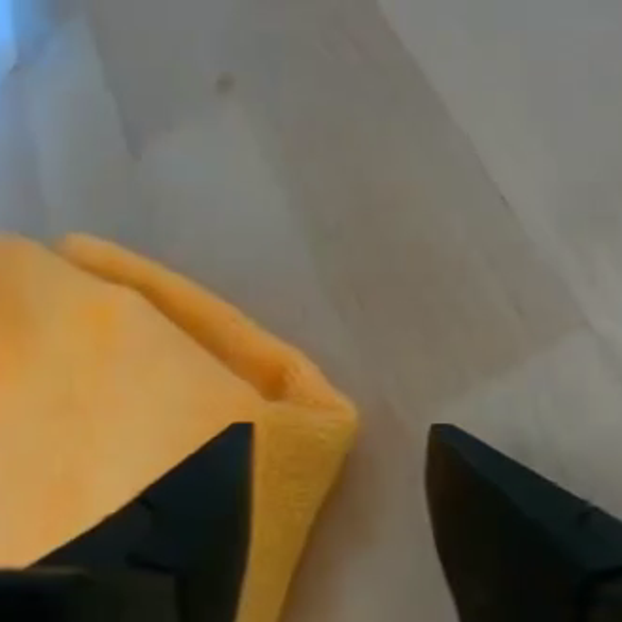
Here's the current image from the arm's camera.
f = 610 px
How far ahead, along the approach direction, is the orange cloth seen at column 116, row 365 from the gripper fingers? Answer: Looks like 7.8 cm.
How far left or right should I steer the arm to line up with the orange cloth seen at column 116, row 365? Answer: Approximately 6.4 cm left.
